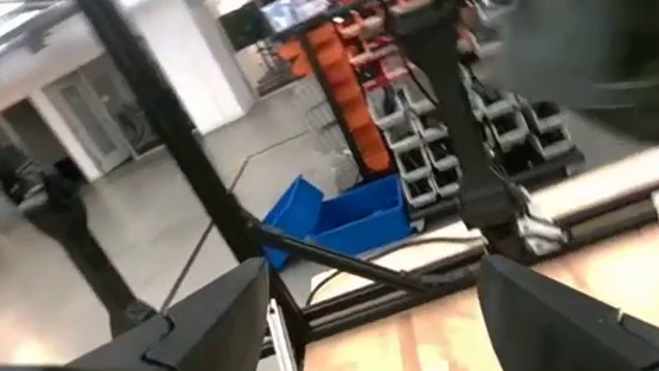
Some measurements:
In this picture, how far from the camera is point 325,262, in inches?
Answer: 26.9 in
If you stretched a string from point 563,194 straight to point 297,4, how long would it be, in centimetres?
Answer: 218.9 cm
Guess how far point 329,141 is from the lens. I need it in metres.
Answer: 2.855 m
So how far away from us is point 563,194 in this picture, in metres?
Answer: 0.786 m
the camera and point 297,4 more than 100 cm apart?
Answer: Yep
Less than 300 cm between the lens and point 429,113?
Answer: Yep
